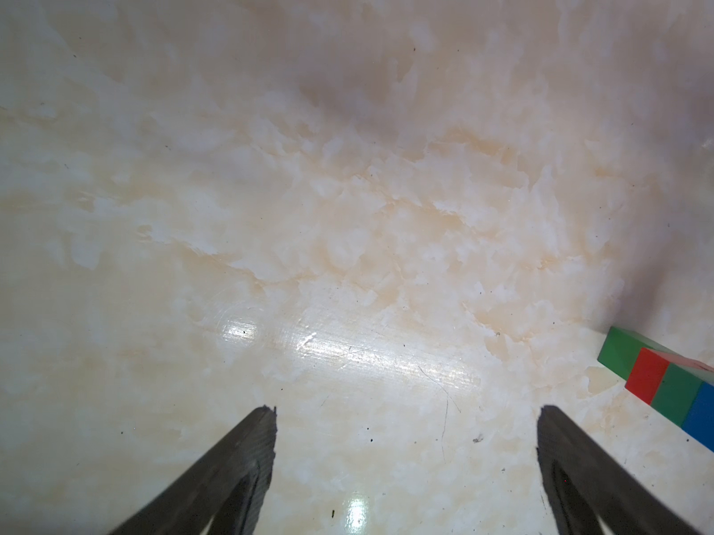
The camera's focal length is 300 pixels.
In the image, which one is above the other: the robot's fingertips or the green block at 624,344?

the green block at 624,344

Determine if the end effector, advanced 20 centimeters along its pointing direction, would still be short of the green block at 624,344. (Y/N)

N

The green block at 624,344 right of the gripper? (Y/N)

Y

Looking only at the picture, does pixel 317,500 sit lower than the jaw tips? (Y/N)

Y

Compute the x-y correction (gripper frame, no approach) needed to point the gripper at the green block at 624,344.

17.8 centimeters right and 7.6 centimeters down

